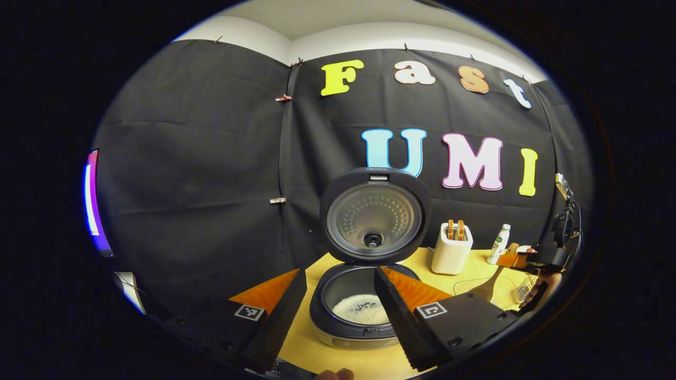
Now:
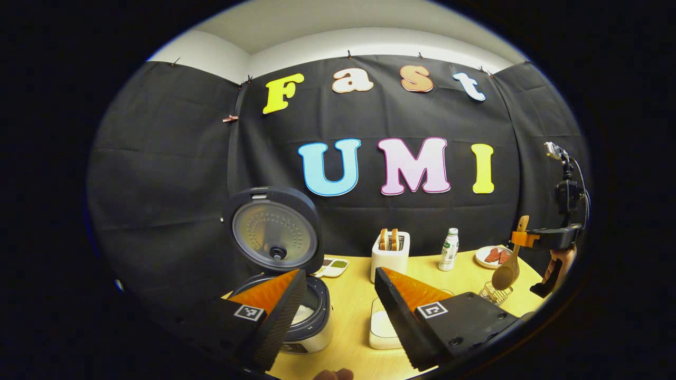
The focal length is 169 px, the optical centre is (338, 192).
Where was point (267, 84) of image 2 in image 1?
[323, 67]
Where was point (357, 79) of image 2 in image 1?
[419, 72]
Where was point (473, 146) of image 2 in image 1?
[522, 150]
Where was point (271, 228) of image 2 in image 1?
[376, 212]
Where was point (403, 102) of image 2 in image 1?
[463, 100]
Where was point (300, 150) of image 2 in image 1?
[364, 134]
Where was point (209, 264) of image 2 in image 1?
[252, 249]
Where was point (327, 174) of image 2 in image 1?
[391, 162]
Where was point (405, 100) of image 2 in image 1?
[466, 98]
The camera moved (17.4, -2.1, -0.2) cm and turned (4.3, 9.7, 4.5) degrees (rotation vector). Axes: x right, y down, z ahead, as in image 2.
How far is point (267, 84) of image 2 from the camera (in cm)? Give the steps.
In image 1: (323, 67)
Lens distortion: too large to triangulate
Depth by eye ≈ 88.2 cm
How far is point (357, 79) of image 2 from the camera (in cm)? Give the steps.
In image 1: (419, 72)
Lens distortion: too large to triangulate
Depth by eye ≈ 76.1 cm
